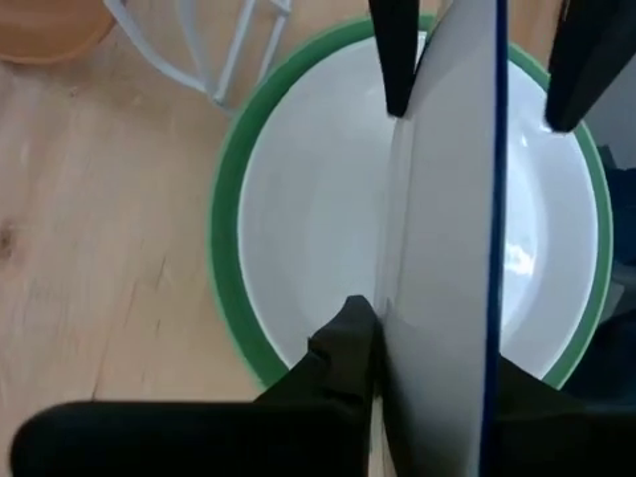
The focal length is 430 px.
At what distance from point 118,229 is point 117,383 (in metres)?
0.083

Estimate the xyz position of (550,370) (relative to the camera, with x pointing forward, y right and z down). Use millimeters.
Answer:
(260, 145, 82)

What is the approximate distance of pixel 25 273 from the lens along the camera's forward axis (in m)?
0.223

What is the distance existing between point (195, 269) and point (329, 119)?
114mm

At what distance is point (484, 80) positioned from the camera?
0.060 meters

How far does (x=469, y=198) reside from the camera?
2.29 inches

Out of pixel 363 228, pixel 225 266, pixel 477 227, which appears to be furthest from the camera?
pixel 363 228

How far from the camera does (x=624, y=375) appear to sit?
0.585 metres

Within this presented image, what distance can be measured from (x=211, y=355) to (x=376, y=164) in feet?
0.487

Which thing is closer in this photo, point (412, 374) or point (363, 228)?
point (412, 374)

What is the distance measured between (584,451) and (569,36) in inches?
3.54

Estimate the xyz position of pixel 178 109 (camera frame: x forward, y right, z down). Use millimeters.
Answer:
(242, -78, -72)

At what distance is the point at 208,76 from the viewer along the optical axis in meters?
0.246

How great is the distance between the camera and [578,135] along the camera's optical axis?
0.882ft

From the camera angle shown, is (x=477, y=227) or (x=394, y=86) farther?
(x=394, y=86)

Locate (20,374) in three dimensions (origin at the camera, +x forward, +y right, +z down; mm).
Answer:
(221, -151, 69)

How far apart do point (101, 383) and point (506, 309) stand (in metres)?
0.247

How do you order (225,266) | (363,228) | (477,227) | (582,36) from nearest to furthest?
(477,227) → (582,36) → (225,266) → (363,228)

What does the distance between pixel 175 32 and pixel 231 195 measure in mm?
104

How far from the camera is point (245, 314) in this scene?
0.701 ft

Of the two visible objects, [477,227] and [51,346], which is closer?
[477,227]

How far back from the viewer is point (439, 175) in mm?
67

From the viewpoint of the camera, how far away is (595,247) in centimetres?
27.4
